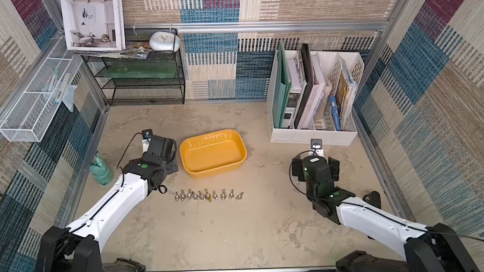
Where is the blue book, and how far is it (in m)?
(335, 110), 0.968 m
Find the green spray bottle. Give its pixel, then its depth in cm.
(103, 175), 92.9 cm
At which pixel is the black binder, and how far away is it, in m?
(305, 48), 0.970 m
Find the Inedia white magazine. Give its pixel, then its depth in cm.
(93, 13), 79.5 cm
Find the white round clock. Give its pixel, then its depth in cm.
(158, 40), 91.3 cm
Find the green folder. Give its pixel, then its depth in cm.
(283, 87), 84.9 cm
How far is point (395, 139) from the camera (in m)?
0.97
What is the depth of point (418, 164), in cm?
86.3
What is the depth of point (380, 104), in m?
1.06
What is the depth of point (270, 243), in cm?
82.5
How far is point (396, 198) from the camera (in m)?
0.97
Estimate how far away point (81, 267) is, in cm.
40.6
